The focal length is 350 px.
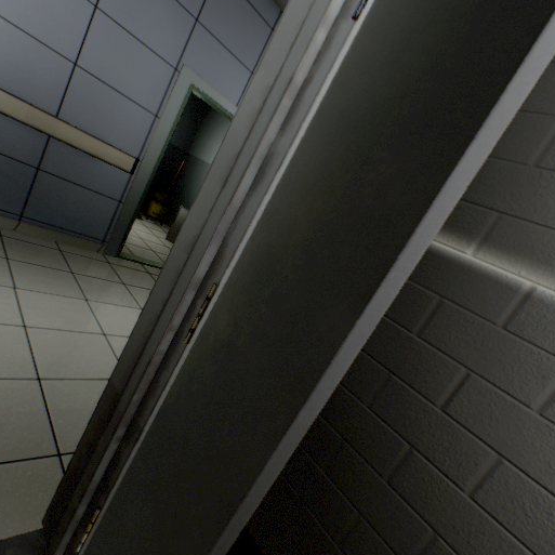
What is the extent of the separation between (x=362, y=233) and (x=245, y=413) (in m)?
0.39

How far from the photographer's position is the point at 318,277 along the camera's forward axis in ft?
2.00

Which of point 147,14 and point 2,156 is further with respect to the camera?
point 147,14

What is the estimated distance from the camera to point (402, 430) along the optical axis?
4.12ft

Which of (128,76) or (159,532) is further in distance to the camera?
(128,76)

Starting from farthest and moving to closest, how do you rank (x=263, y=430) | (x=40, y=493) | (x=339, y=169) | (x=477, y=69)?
(x=40, y=493)
(x=339, y=169)
(x=263, y=430)
(x=477, y=69)

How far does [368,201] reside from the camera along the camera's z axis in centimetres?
58

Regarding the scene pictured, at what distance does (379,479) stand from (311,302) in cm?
101

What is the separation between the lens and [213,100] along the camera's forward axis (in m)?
3.93

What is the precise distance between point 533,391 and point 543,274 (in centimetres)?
36

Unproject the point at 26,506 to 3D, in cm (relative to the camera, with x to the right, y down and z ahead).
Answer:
(-90, 82, 114)

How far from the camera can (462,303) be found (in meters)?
1.24

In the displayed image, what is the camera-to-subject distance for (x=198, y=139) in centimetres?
771

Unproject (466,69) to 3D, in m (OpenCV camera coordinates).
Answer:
(0.27, -0.29, 0.53)

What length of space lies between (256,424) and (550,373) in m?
0.94

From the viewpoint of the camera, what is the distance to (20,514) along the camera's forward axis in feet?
3.63

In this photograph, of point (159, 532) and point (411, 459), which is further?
point (411, 459)

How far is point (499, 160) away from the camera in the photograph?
1277 millimetres

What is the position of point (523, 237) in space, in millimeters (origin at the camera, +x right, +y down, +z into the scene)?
(785, -125, 1179)

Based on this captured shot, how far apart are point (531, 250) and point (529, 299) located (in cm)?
16

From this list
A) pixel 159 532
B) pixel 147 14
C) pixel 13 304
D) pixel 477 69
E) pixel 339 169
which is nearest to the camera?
pixel 477 69

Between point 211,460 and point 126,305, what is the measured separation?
2637 mm

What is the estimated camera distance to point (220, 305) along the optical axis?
81 cm
